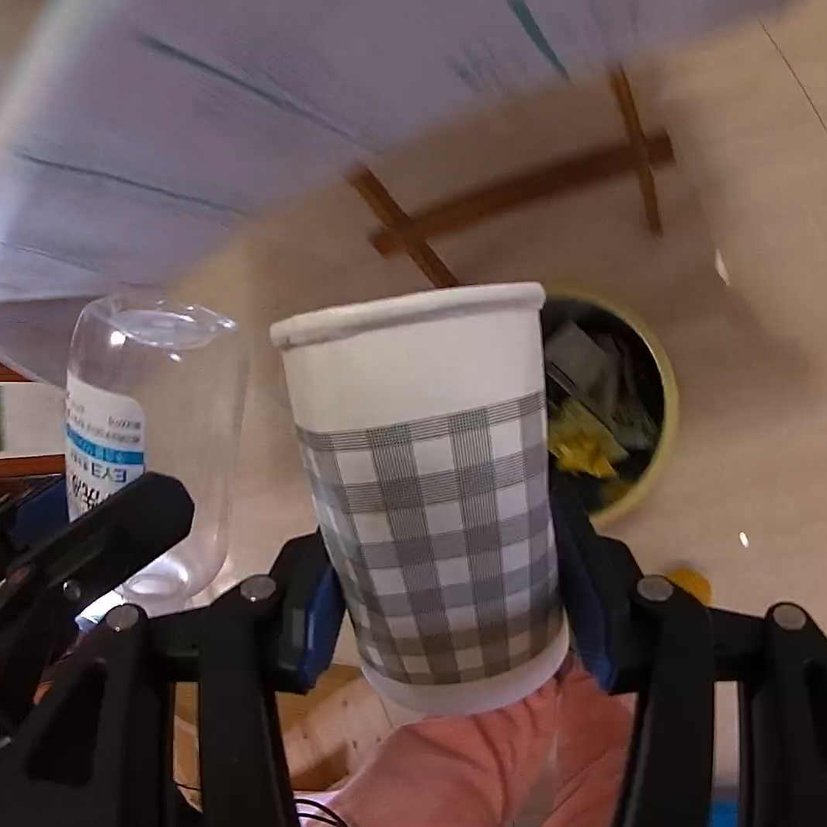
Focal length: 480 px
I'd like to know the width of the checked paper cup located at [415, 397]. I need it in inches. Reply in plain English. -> Around 1.6 inches, I'd say.
